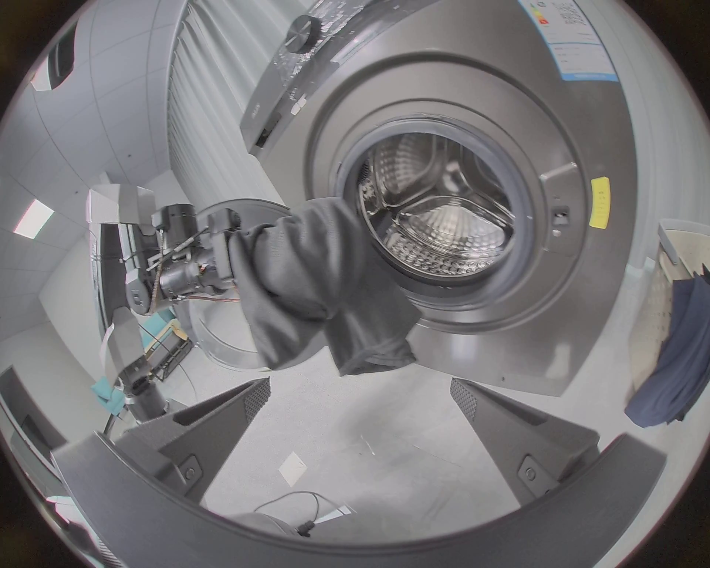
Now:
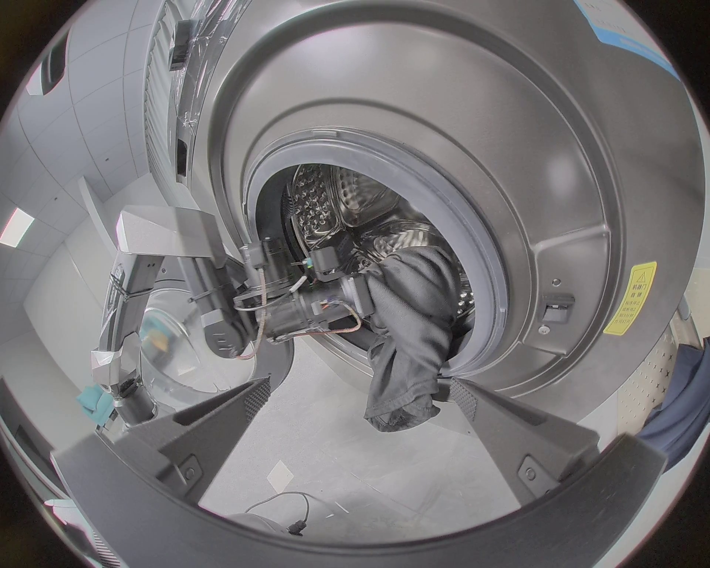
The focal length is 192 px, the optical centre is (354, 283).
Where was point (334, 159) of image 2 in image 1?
[433, 130]
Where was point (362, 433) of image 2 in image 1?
[399, 396]
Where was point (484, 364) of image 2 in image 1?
[522, 275]
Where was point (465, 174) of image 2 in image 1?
[503, 141]
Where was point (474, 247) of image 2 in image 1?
[510, 178]
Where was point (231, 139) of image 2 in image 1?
[339, 112]
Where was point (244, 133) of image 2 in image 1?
[356, 109]
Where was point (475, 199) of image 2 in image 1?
[509, 153]
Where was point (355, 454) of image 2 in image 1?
[393, 415]
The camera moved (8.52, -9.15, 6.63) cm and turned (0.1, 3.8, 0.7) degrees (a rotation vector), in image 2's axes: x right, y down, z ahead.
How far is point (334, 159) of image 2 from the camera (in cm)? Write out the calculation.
Match in image 1: (433, 130)
Lens distortion: too large to triangulate
Estimated depth ≈ 10.5 cm
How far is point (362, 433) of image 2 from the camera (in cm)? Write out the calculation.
Match in image 1: (399, 396)
Lens distortion: too large to triangulate
Estimated depth ≈ 47.2 cm
